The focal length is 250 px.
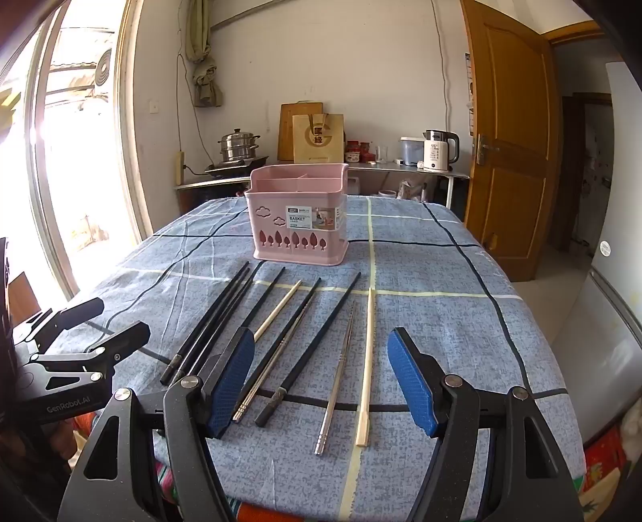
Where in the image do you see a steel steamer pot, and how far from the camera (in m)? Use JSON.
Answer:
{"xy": [237, 145], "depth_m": 1.394}

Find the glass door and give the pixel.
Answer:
(72, 160)

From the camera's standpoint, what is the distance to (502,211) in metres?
1.211

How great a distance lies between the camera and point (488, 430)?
0.433ft

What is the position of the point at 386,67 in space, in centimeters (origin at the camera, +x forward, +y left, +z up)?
(124.4, -46.9, 140.7)

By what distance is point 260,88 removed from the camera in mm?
1451

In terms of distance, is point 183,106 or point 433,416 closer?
point 433,416

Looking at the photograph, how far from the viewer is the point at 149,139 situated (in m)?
1.105

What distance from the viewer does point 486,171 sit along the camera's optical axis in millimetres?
1104

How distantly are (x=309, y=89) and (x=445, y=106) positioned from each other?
0.979 metres

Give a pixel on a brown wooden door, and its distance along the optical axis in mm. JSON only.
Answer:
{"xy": [510, 140], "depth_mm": 979}

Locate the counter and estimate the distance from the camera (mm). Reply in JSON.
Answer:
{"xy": [401, 170], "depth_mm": 1206}

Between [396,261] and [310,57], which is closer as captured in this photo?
[396,261]

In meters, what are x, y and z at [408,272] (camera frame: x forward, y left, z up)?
(0.332, -0.125, -0.004)

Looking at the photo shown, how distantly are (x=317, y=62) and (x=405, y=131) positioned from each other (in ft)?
2.691

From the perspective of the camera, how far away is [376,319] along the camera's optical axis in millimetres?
260

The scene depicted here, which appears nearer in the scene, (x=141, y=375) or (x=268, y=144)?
(x=141, y=375)

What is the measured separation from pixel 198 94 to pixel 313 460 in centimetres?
214.4

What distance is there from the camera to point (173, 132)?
1272 mm

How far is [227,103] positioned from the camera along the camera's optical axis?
4.981 ft

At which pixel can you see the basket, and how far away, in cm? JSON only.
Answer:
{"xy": [299, 224], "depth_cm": 35.3}

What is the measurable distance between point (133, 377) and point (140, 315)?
0.111m

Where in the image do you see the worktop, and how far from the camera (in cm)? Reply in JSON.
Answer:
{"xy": [441, 304], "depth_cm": 26.9}
